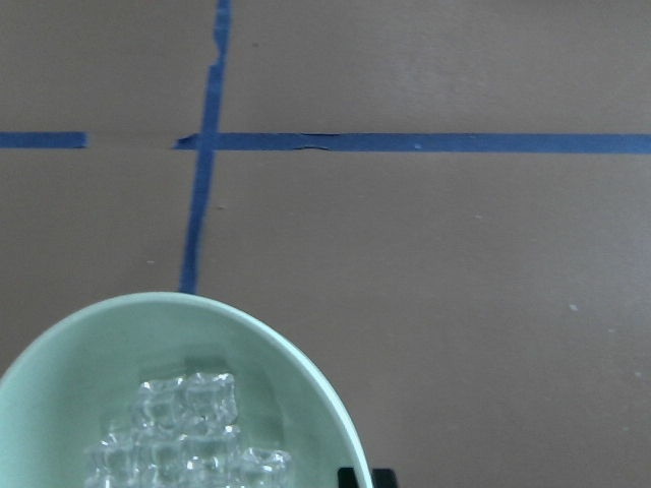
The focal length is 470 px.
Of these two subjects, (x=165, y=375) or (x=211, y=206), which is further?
(x=211, y=206)

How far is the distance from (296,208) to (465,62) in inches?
4.66

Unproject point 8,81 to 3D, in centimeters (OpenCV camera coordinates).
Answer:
(-19.6, -9.9, 28.8)

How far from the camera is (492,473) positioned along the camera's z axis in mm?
214

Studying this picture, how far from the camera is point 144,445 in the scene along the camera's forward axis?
0.19m

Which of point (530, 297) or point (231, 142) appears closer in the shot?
point (530, 297)

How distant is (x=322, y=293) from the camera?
240mm

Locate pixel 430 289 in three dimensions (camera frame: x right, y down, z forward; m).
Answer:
(0.051, 0.023, 0.232)

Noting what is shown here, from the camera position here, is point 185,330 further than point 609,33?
No

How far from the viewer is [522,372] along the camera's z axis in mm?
219

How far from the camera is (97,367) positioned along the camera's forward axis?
0.20m

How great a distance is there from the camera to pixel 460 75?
0.813 ft

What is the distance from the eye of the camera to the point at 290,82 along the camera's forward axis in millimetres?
261

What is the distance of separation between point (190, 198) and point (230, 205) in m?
0.02

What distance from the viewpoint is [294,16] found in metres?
0.27

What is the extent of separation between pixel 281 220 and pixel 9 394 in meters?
0.14

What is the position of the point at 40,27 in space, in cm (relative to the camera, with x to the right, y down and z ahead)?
(-17.9, -13.4, 29.1)

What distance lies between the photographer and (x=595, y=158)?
23.1cm

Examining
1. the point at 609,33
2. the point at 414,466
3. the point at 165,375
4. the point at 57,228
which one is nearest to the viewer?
the point at 165,375

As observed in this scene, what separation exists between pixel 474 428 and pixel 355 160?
0.14 metres

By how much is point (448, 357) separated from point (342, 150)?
118mm

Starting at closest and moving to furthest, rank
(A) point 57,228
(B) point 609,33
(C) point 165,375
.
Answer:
(C) point 165,375 < (B) point 609,33 < (A) point 57,228

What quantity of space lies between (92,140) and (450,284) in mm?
216
